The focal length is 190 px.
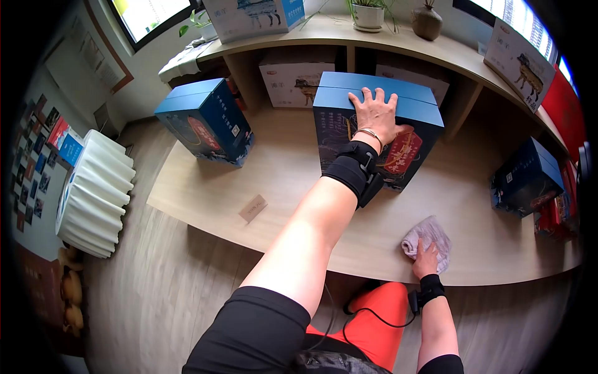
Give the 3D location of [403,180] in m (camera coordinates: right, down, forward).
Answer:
(0.331, -0.037, 0.555)

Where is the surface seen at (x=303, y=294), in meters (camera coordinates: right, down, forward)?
(0.002, 0.102, 0.171)

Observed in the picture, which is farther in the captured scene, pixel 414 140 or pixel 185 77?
pixel 185 77

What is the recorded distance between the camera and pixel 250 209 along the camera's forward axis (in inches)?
25.54

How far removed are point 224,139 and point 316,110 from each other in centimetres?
40.0

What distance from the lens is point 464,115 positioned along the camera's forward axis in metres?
0.513

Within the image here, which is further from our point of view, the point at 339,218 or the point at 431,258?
the point at 431,258

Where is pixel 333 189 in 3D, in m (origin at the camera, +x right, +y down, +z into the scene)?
(0.043, -0.003, 0.253)

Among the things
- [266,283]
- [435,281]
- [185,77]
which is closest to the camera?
[266,283]

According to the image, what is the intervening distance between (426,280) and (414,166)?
1.044 ft

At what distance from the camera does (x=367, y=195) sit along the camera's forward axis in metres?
0.321

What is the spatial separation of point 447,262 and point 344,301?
0.553m

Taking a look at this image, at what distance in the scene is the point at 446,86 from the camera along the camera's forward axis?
1.661 feet

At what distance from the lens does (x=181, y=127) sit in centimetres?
58.9

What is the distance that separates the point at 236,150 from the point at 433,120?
26.37 inches

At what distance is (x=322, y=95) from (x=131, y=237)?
200.9cm

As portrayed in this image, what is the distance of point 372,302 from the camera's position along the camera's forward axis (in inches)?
18.02

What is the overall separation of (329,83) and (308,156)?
0.455 metres

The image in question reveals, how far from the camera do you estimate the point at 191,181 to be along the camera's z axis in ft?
2.633

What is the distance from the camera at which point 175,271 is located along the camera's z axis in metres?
1.064

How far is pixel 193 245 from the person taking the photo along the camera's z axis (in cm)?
111.0

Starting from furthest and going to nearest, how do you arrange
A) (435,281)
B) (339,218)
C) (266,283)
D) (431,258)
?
(431,258) → (435,281) → (339,218) → (266,283)

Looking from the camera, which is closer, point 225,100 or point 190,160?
point 225,100
